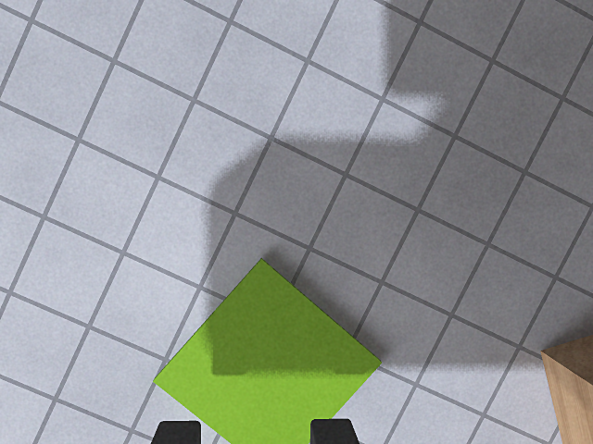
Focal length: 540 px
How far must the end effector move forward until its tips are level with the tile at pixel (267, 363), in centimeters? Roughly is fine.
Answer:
roughly 3 cm
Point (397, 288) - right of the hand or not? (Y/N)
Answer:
Y
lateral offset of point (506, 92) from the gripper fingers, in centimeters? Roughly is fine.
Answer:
right by 8 cm
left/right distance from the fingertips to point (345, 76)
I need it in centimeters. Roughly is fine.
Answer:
right by 3 cm
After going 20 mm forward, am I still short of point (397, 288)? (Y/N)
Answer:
Y
